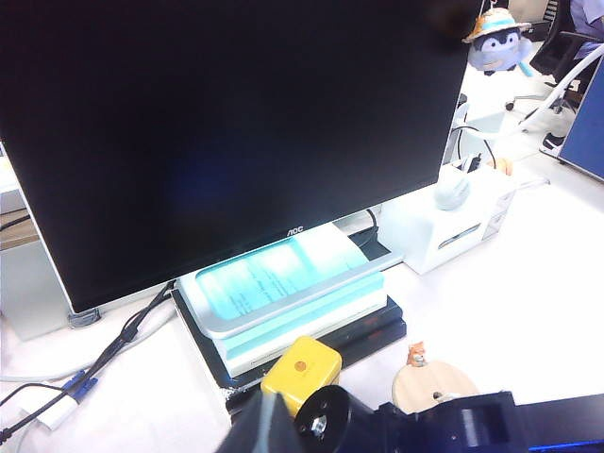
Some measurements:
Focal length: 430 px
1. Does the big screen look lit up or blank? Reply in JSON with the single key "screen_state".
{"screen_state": "blank"}
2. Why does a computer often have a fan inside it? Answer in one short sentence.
The fan moves air to carry heat away from parts such as the processor.
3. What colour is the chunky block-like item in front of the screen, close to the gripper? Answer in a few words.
Yellow
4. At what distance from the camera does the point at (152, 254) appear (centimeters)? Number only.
45.8
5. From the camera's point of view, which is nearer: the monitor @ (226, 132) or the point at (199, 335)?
monitor @ (226, 132)
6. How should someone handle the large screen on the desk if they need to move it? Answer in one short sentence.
Hold it firmly by its frame or stand with both hands, without pressing on the panel.
